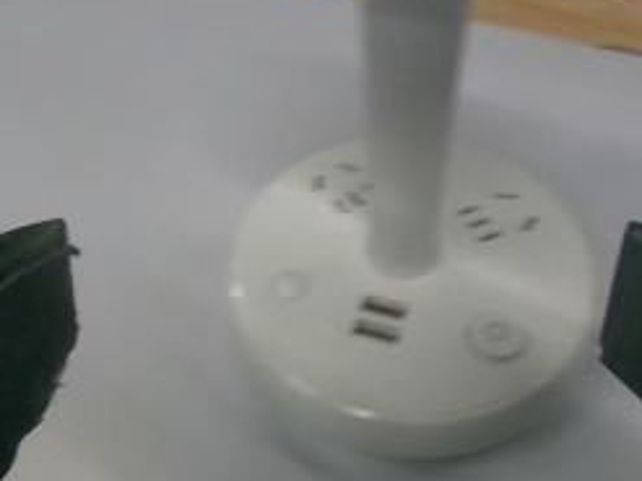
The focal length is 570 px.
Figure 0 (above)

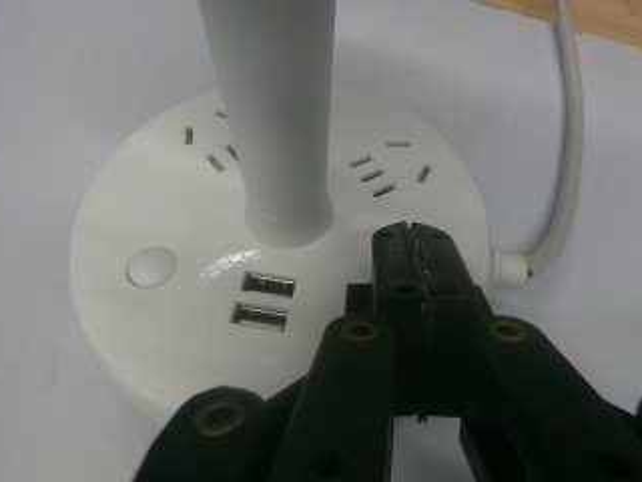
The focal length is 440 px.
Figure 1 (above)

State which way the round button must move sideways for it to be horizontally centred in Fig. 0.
left
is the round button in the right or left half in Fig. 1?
left
